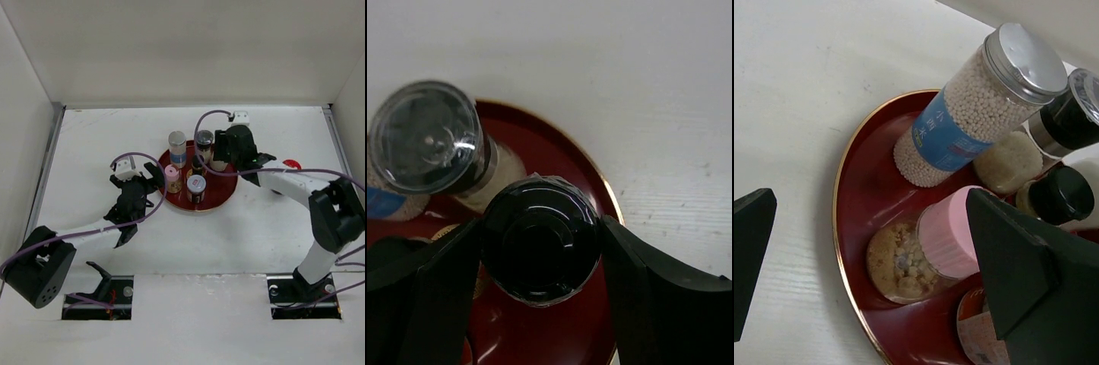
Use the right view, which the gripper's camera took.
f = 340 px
Before grasping the pink-capped jar at (944, 237), should you move the gripper right? (Y/N)
Y
